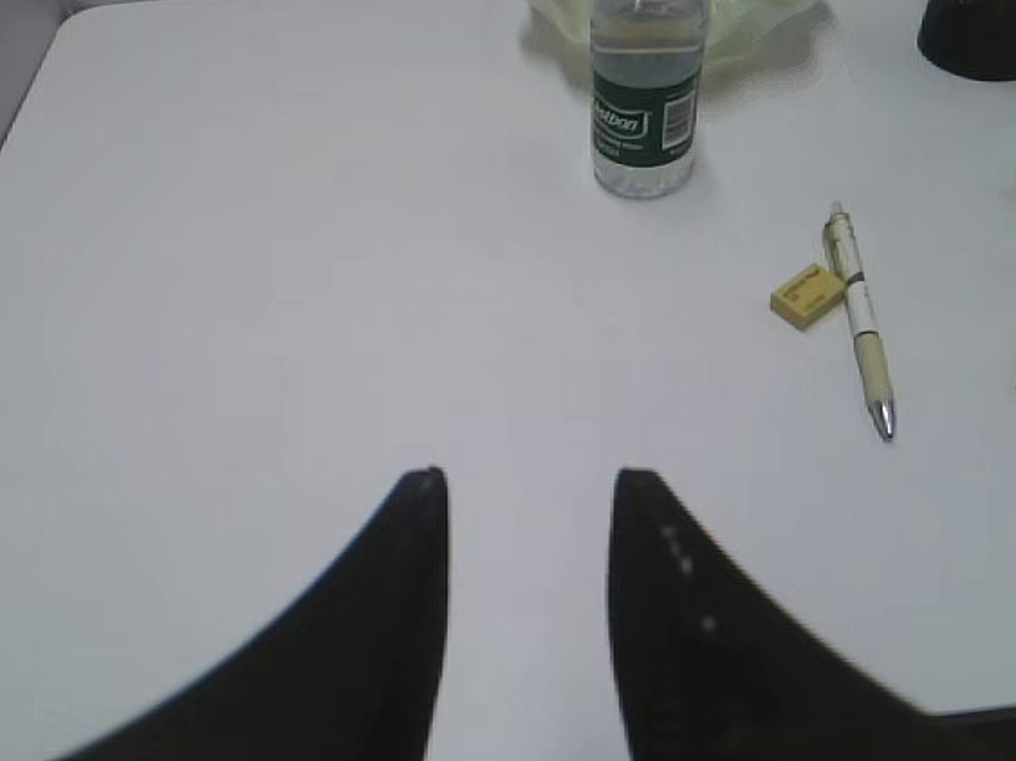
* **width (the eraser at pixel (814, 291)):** 0.9 in
